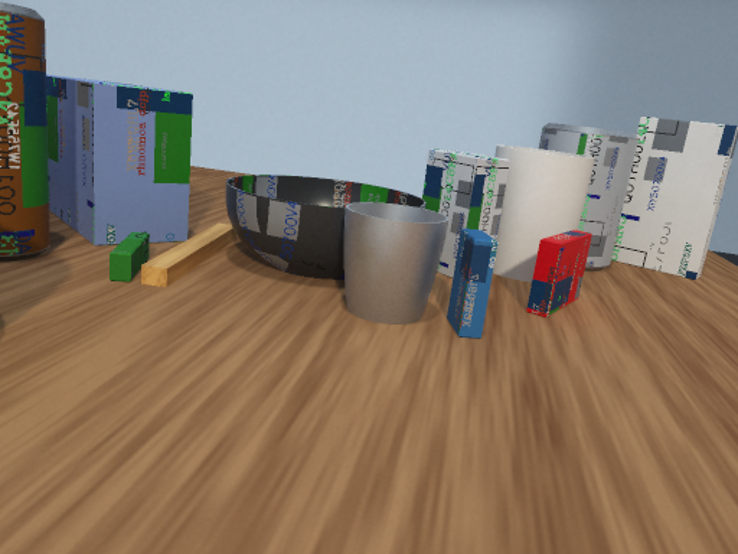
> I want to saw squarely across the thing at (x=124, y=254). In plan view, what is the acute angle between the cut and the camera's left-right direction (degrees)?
11 deg.
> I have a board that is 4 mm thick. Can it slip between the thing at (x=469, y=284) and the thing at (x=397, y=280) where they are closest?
Yes.
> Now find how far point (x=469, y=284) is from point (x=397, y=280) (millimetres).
35 mm.
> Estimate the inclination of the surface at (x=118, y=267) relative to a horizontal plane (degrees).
90 deg.
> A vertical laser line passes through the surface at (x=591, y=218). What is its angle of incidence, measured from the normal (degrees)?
90 deg.
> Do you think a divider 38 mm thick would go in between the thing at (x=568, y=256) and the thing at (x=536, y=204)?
No.
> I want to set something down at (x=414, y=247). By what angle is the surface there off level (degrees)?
86 deg.
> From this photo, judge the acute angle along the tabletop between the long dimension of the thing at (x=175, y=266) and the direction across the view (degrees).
86 deg.
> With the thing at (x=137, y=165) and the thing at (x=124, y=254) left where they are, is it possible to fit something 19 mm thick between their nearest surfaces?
Yes.
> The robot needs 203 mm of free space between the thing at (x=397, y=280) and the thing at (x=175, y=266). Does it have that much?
No.
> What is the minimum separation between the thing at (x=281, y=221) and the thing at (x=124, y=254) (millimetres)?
49 mm.
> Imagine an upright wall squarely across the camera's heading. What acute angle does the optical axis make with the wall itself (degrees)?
75 deg.
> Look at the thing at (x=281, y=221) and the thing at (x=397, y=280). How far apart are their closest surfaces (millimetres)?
5 mm.
